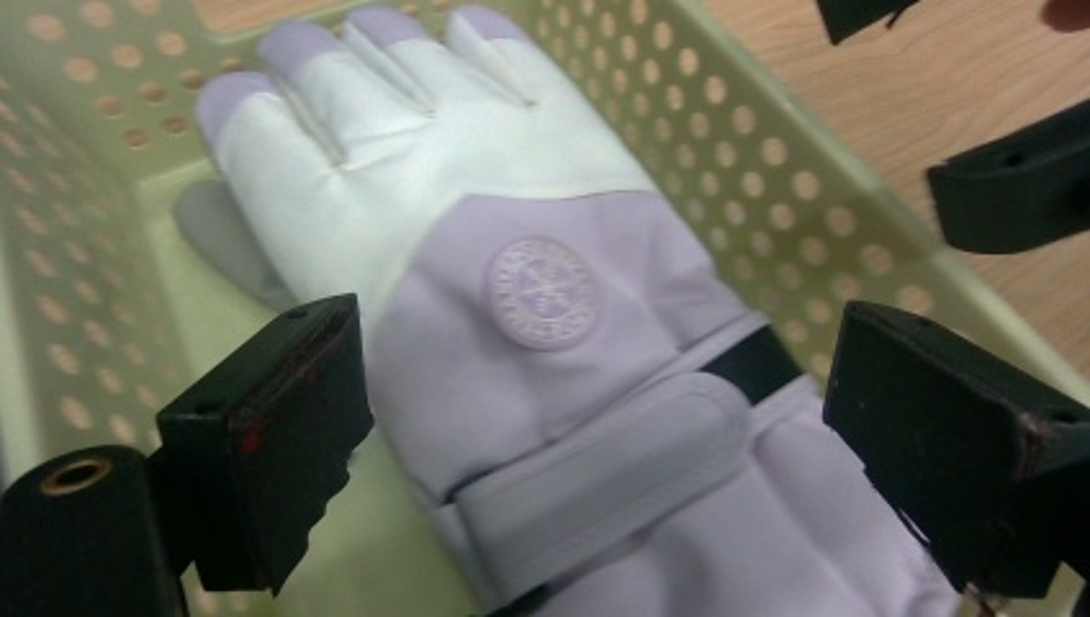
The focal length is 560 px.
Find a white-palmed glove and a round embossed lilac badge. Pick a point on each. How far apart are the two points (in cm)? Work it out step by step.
White-palmed glove: pixel (443, 194), depth ≈ 14.5 cm
Round embossed lilac badge: pixel (543, 289), depth ≈ 13.9 cm
Difference in the image plane ≈ 3.6 cm
Depth difference = 14.5 − 13.9 = 0.6 cm
Distance = √(difference in the image plane² + depth difference²) = √(3.6² + 0.6²) = 3.6 cm
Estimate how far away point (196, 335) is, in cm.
20.3
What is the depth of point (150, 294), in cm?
19.6
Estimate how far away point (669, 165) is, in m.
0.224
